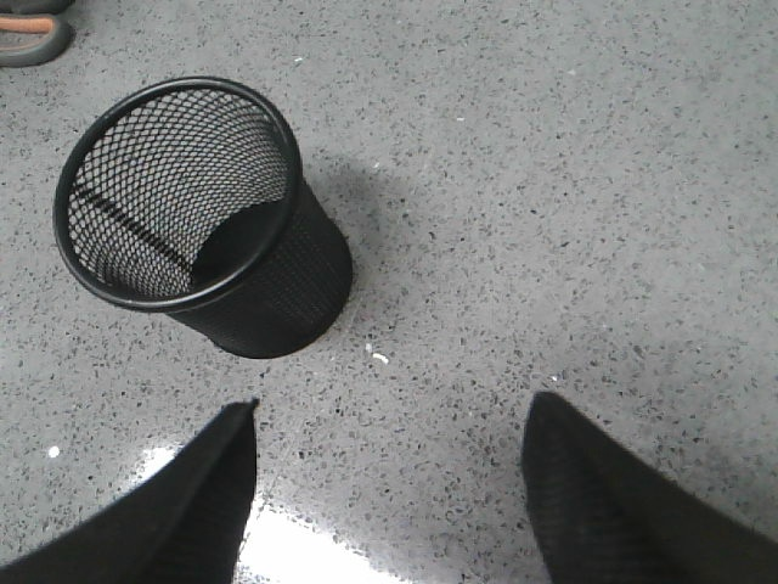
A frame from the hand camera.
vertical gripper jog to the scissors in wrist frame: up 92 mm
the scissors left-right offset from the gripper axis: left 222 mm
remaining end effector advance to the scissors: 310 mm
